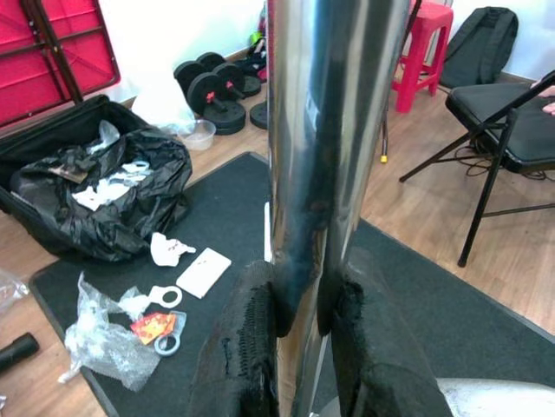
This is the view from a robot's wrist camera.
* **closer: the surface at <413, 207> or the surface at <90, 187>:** surface at <90, 187>
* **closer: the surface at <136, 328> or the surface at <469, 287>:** surface at <136, 328>
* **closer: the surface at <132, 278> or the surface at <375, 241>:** surface at <132, 278>
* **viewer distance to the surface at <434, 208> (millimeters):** 1256
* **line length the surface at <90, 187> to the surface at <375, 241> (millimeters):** 905
